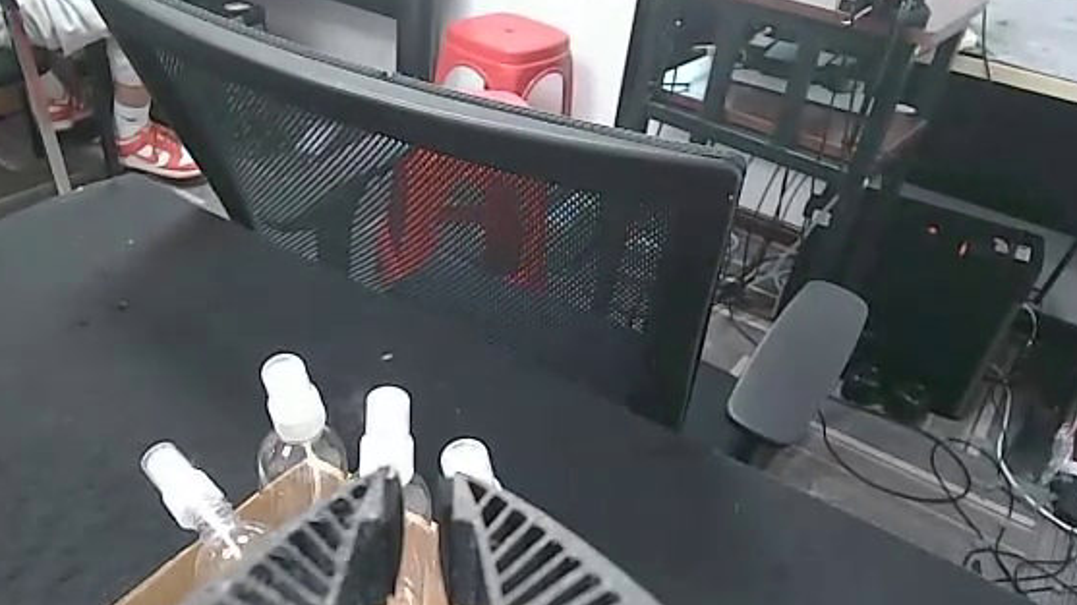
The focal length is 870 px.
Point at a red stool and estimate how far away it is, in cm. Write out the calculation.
Pixel: (513, 53)
Edges: (445, 40), (571, 71)
Span in pixels = sqrt((571 - 445)^2 + (71 - 40)^2) = 130 px
Physical span: about 28.0 cm
Depth = focal length * physical span / span in pixels = 870 * 28.0 / 130 = 187.4 cm
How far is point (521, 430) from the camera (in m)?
0.520
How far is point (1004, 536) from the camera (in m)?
1.273
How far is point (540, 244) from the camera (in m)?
0.492
